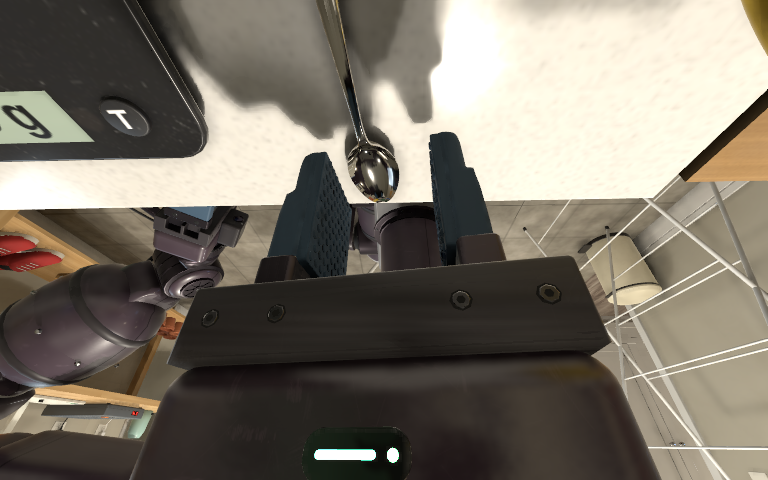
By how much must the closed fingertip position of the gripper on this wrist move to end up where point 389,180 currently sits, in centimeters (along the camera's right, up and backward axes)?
(0.3, 0.8, -4.6)

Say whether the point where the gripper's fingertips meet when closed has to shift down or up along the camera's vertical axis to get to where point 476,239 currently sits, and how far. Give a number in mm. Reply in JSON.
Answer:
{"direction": "down", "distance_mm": 27}

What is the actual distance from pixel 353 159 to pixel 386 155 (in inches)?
0.73

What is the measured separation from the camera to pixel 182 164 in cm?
17.1

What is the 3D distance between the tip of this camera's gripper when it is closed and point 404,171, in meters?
0.051

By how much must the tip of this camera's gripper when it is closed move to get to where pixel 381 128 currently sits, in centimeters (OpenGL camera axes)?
(-0.2, 3.1, -2.3)

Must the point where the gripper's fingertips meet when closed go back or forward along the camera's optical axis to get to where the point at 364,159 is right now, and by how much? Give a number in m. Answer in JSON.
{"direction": "forward", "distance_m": 0.036}

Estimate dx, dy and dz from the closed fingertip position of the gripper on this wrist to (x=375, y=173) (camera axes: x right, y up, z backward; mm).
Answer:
(-6, 12, -45)

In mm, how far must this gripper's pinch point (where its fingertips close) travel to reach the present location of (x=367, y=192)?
52

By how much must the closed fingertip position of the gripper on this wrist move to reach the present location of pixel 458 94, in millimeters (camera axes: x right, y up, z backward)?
(35, 41, -8)

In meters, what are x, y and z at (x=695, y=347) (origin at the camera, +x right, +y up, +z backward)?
(1.576, -0.544, -1.458)

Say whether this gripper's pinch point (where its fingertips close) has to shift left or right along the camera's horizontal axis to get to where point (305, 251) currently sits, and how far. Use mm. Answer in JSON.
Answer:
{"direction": "left", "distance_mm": 24}

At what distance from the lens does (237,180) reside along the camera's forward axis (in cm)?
18.1

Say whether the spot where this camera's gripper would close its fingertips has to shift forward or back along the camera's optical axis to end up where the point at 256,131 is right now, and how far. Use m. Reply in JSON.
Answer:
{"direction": "forward", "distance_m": 0.024}

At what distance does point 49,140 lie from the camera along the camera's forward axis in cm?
13.6

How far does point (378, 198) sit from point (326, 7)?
3.89 inches

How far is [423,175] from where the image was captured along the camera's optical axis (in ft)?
0.584

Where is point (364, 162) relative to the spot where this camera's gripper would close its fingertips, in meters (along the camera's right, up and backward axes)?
(-0.012, 0.017, -0.038)

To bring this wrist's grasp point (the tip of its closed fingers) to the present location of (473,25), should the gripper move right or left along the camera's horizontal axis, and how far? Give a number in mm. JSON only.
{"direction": "right", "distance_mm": 35}
